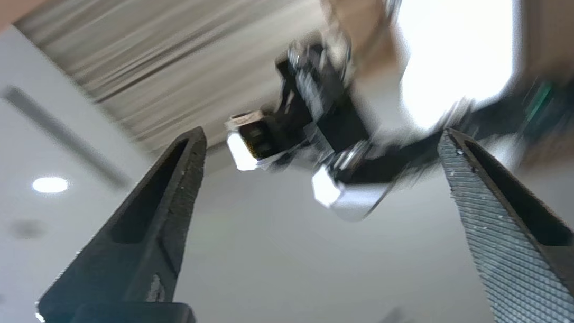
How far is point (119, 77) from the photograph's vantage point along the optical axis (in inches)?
86.15

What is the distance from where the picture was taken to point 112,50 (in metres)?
2.085

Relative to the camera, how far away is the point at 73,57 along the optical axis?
2.109 m

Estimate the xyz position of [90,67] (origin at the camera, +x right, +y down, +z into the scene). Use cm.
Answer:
(-121.4, -57.9, 213.8)

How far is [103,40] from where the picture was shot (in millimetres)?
2046

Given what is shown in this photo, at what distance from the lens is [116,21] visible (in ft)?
6.561

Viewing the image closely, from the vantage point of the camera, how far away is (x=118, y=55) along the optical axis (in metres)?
2.104

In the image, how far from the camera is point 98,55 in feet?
6.866

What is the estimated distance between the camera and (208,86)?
231.7 centimetres

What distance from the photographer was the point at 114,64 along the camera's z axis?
213.1 centimetres
